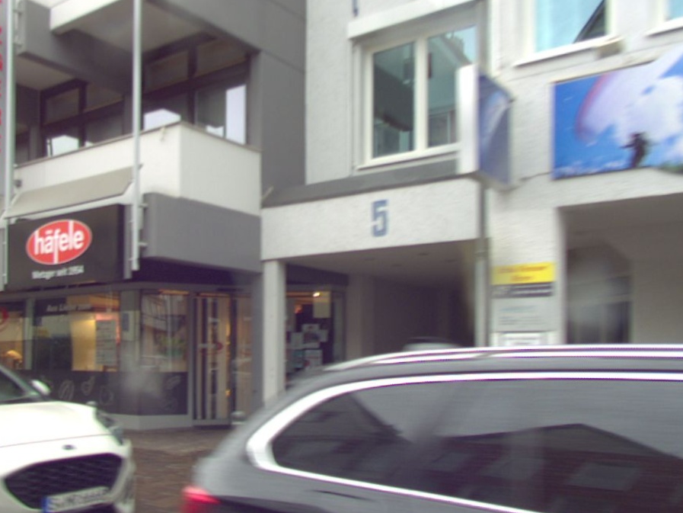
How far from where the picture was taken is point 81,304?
550 inches

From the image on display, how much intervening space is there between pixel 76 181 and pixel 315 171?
165 inches

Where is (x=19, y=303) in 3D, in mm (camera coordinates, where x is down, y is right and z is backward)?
(934, -6825, -15307)

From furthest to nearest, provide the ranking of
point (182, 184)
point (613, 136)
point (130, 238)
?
1. point (182, 184)
2. point (130, 238)
3. point (613, 136)

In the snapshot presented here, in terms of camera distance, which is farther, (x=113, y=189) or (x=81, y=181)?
(x=81, y=181)

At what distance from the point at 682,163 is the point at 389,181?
4.04 meters

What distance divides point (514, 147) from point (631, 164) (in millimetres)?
1158

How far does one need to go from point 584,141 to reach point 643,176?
667mm

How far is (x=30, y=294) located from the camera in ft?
48.6

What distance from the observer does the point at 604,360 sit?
223 cm

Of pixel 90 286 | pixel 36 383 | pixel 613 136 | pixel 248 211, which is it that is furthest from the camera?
pixel 90 286

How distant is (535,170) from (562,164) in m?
0.26

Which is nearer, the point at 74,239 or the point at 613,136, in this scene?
the point at 613,136

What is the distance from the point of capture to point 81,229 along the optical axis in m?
10.4

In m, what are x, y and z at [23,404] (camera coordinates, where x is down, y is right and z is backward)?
(0.98, -2.20, -4.93)

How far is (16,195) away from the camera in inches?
458

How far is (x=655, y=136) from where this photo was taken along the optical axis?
7.90 m

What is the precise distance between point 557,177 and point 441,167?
254 centimetres

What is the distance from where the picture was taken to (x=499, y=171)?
9394mm

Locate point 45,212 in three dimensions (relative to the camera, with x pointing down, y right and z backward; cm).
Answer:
(-74, -488, -1210)

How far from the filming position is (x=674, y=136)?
7819 millimetres

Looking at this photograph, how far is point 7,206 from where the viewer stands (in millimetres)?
11505

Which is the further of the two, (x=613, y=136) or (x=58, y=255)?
(x=58, y=255)
